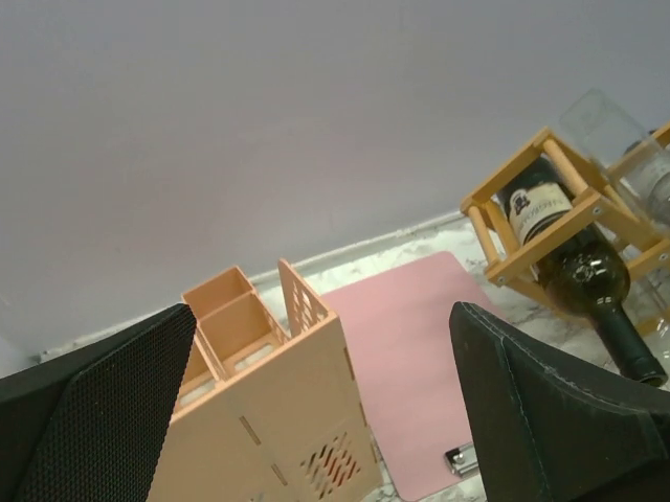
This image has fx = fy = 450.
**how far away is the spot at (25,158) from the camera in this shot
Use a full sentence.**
The estimated depth of the spot at (25,158) from the camera is 21.0 inches.

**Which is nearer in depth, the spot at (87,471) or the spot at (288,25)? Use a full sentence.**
Between the spot at (87,471) and the spot at (288,25), the one closer to the camera is the spot at (87,471).

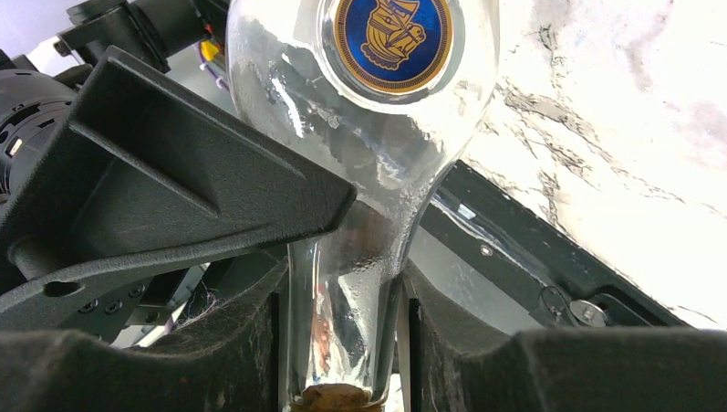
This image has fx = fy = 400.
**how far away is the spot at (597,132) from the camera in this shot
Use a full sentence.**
The estimated depth of the spot at (597,132) from the camera is 8.7 inches.

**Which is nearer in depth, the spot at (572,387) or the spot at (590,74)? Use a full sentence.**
Between the spot at (572,387) and the spot at (590,74), the one closer to the camera is the spot at (572,387).

